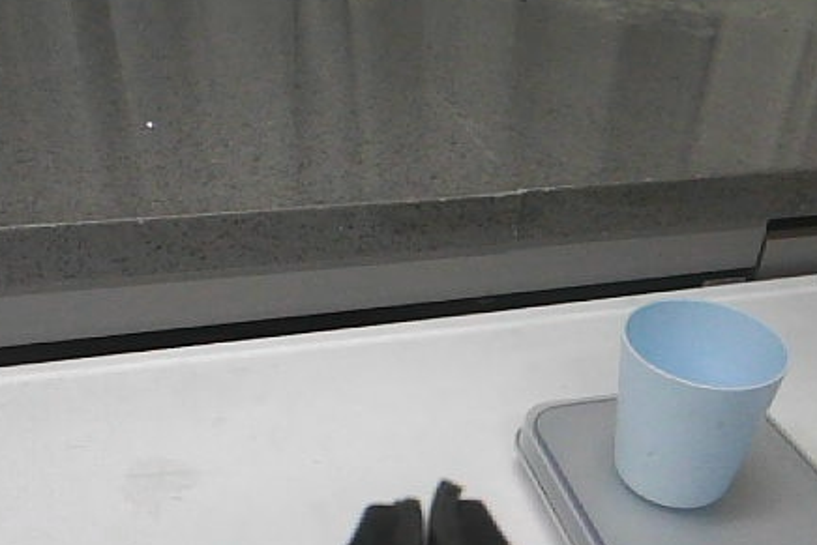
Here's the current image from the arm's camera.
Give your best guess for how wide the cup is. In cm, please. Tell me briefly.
Around 6.4 cm across.
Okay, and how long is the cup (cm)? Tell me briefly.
My estimate is 10.0 cm.
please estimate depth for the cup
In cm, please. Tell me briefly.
It's 45.6 cm away.
